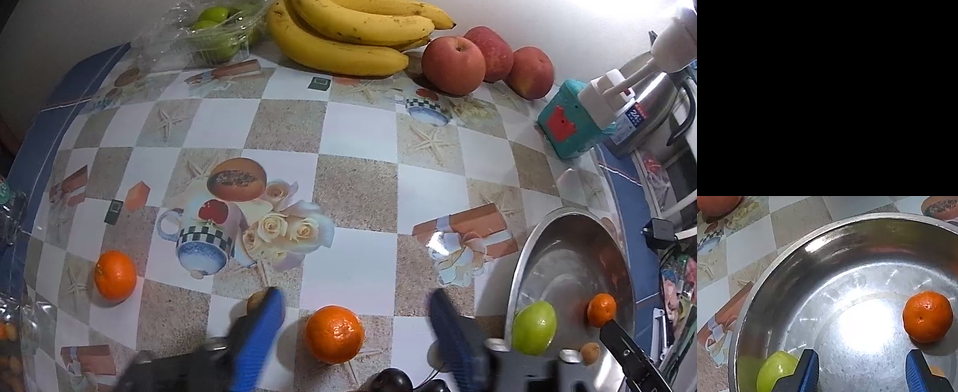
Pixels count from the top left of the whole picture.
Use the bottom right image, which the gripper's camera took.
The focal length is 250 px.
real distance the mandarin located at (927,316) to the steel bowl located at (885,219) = 90 mm
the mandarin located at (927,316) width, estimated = 36 mm
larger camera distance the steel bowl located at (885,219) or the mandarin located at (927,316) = the steel bowl
